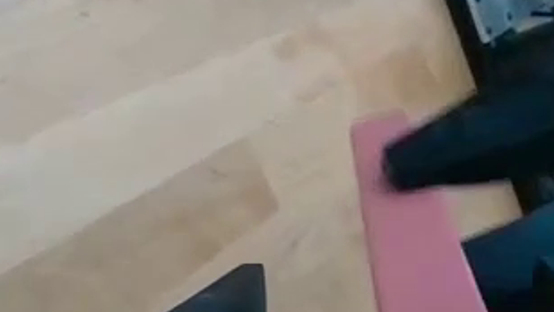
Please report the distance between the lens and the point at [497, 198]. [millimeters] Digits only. 531
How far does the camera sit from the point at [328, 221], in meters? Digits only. 0.374
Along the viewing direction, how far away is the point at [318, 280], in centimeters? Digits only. 35.8
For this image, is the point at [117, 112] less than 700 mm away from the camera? Yes.
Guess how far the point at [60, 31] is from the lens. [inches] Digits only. 11.0
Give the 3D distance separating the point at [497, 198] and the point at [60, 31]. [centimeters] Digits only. 40.9
